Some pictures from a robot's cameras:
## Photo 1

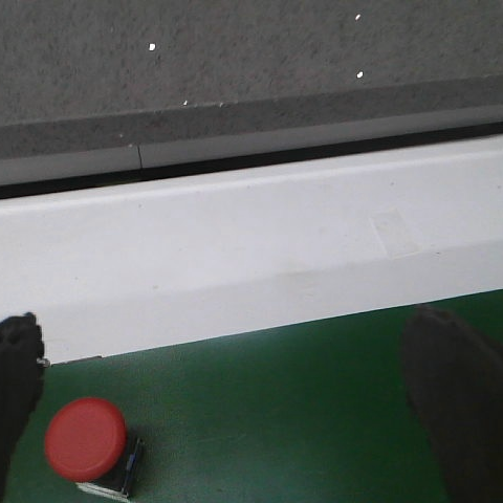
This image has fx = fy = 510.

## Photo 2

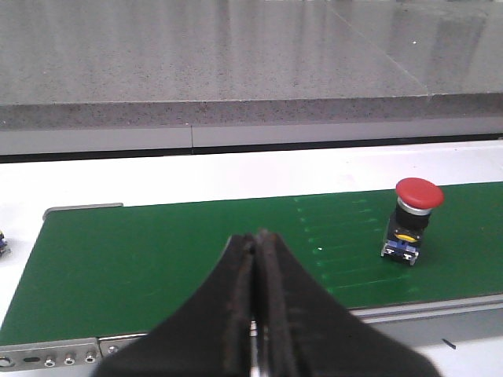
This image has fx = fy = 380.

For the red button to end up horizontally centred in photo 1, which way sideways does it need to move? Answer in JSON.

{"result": "right"}

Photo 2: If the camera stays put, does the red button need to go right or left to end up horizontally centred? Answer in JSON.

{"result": "left"}

